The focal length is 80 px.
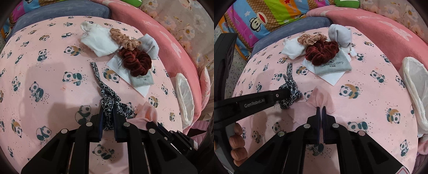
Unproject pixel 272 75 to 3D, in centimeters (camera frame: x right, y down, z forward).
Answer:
(-14.0, -4.0, 20.2)

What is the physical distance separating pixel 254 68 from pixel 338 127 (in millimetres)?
375

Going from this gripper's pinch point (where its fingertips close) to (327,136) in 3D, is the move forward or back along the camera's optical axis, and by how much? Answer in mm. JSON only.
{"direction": "back", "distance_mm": 60}

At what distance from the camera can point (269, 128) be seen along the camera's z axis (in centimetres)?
13.0

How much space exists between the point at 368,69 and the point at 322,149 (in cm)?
17.7

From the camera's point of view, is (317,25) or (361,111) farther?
(317,25)

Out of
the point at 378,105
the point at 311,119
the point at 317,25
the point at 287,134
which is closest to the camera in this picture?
the point at 287,134

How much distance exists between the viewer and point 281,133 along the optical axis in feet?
0.21

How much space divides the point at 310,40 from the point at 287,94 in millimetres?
121

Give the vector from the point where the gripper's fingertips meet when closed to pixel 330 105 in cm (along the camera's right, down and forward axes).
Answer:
(1.3, -1.2, 0.2)

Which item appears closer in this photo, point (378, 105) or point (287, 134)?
point (287, 134)

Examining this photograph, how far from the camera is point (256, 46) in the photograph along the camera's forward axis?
458 mm

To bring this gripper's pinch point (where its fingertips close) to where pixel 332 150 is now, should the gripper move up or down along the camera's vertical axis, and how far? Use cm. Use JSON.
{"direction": "down", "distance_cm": 5.2}

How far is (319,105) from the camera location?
0.13m

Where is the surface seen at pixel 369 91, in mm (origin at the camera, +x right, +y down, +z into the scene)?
(88, 2, 134)

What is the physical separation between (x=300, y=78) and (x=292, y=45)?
94mm

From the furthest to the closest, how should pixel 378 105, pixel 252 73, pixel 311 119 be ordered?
pixel 252 73
pixel 378 105
pixel 311 119

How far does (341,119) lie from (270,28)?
970 mm

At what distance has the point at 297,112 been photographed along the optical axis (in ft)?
0.45

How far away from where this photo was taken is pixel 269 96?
0.267 feet

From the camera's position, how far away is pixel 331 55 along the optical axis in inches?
6.01

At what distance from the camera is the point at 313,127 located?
0.08 m

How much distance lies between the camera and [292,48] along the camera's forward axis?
18.0cm

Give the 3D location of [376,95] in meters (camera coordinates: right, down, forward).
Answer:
(0.101, 0.009, 0.127)

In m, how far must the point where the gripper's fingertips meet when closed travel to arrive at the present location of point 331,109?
0.02

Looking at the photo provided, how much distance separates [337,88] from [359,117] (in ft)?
0.21

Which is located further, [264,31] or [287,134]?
[264,31]
